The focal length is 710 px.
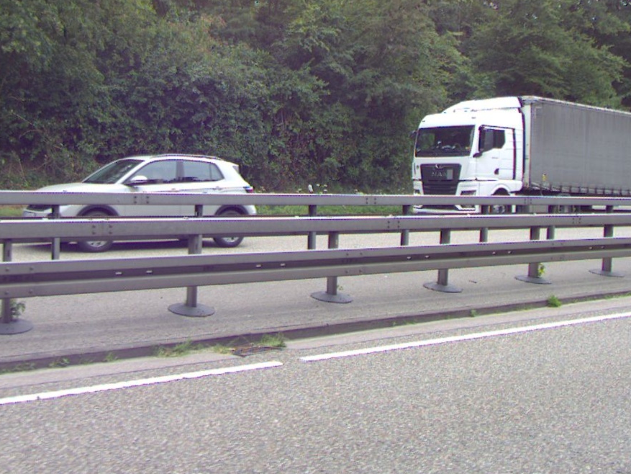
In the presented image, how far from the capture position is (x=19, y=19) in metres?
18.1

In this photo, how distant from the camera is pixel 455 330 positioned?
298 inches

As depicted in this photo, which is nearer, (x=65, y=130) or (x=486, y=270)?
(x=486, y=270)

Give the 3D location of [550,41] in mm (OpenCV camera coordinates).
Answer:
(13109, -10779, 43132)

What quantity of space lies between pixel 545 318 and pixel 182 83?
67.6 ft

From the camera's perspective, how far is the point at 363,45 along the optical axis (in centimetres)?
3247

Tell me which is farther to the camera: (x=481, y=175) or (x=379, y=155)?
(x=379, y=155)

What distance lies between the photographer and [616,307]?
958 cm

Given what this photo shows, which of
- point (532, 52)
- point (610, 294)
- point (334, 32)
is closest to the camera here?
point (610, 294)

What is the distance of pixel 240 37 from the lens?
3340cm

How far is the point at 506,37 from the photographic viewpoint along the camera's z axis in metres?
44.7

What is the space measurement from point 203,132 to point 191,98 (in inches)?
55.9

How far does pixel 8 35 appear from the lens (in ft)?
59.4

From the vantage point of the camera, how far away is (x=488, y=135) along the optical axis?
24.1 m

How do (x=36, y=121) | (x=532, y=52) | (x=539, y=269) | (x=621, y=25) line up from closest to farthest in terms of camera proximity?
(x=539, y=269), (x=36, y=121), (x=532, y=52), (x=621, y=25)

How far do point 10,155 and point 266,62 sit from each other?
14396mm

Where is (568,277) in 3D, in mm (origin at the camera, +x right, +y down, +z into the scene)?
(3658, 544, 11564)

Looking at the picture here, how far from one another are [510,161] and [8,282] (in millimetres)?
20947

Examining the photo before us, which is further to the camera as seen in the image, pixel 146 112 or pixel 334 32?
pixel 334 32

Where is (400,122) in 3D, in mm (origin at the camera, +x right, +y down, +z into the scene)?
(3916, -5271, 34876)

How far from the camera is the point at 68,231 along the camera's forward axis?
6.45m

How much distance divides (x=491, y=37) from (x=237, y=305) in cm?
4004

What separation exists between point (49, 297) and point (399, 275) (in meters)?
5.02
